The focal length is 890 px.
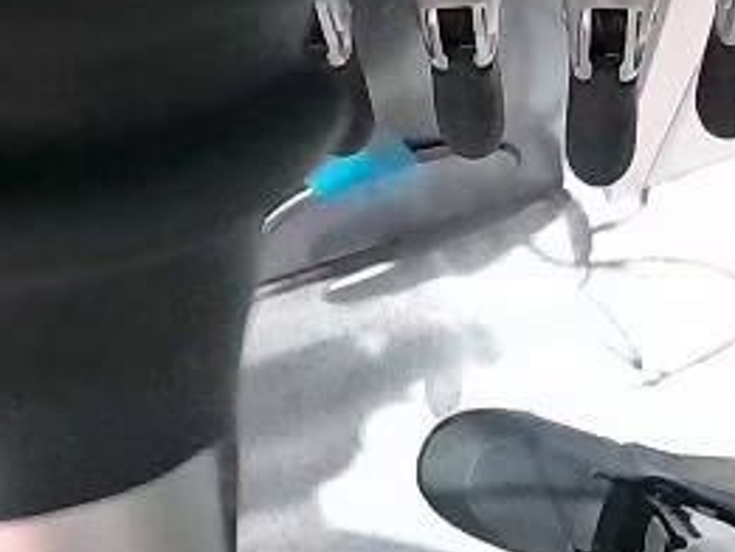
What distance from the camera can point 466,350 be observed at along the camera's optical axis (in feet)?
1.607

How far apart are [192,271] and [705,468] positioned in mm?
449

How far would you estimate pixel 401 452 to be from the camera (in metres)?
0.485

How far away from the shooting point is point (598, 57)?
170 mm

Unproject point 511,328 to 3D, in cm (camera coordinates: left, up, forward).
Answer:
(-8.0, -2.9, 48.8)

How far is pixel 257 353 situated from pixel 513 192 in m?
0.169

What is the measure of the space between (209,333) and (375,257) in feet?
1.432

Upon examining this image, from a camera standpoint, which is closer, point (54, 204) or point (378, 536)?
point (54, 204)

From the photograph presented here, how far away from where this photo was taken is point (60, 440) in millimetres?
70

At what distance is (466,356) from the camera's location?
0.489 metres

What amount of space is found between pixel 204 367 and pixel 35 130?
23 millimetres

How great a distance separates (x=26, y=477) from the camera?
0.071 m

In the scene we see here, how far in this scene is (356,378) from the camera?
49.7 centimetres

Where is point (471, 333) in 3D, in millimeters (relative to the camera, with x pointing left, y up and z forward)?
(-58, -32, 491)

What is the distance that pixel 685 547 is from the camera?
1.069ft

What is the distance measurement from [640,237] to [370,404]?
6.97 inches

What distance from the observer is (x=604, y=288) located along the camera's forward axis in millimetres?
483

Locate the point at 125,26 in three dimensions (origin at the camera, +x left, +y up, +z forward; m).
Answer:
(0.014, 0.014, 0.056)

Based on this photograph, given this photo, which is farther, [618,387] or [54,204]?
[618,387]
